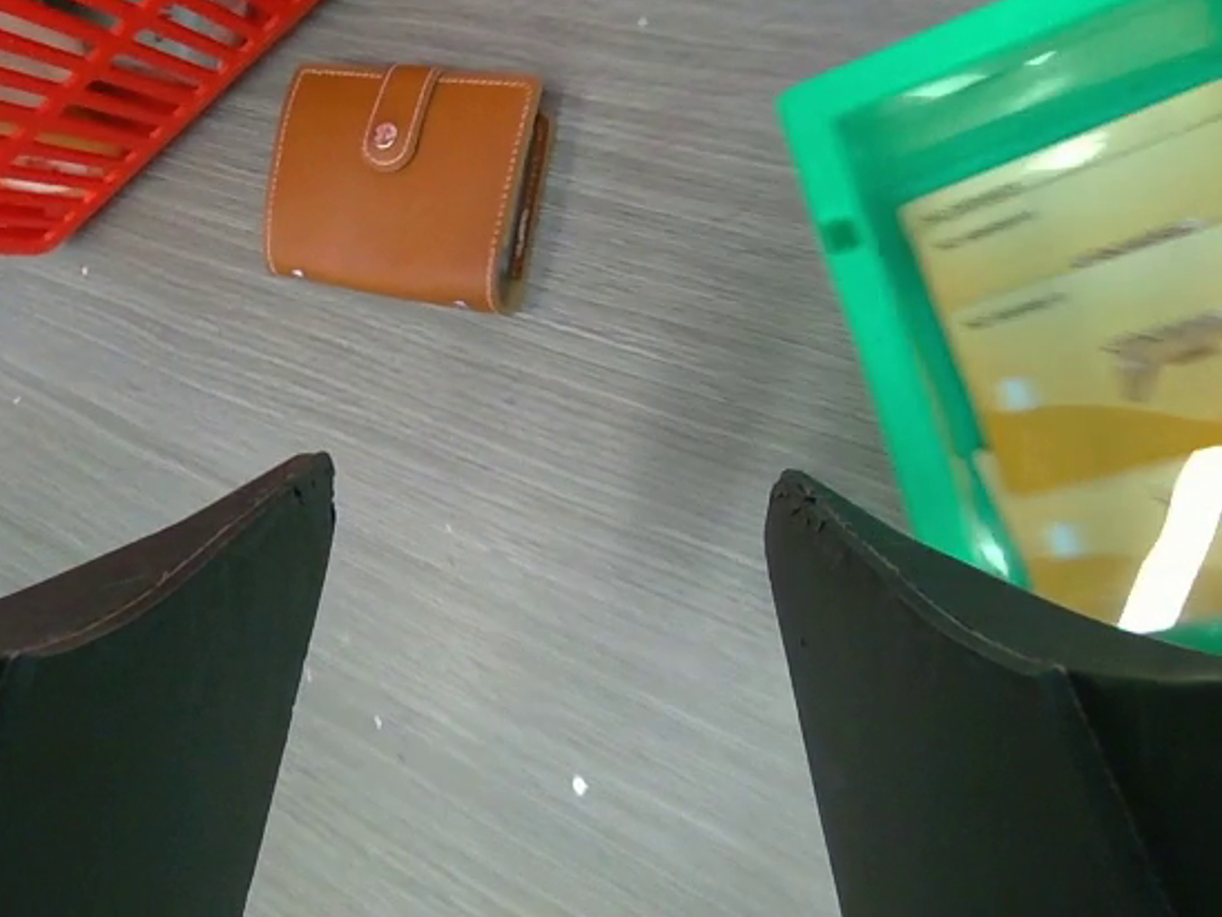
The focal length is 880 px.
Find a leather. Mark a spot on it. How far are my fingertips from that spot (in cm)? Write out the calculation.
Where the fingertips would meet: at (544, 486), depth ≈ 14.9 cm
Leather: at (406, 175), depth ≈ 30.0 cm
Forward = object depth - fingertip depth = 30.0 - 14.9 = 15.1 cm
Right of the fingertips ≈ -5.0 cm
Down from the fingertips ≈ -8.9 cm
Total distance = √(forward² + right² + down²) = √(15.1² + (-5.0)² + (-8.9)²) = 18.2 cm
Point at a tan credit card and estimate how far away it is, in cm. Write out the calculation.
Position in the image: (1120, 364)
Edges: (1105, 262), (1165, 458)
Size in the image = √((1165 - 1105)² + (458 - 262)²) = 205 px
Physical size ≈ 5.3 cm
Distance from the camera = focal length · physical size / size in the image = 880 · 5.3 / 205 = 22.8 cm
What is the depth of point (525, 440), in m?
0.299
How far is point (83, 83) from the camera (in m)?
0.301
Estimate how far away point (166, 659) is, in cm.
8.9
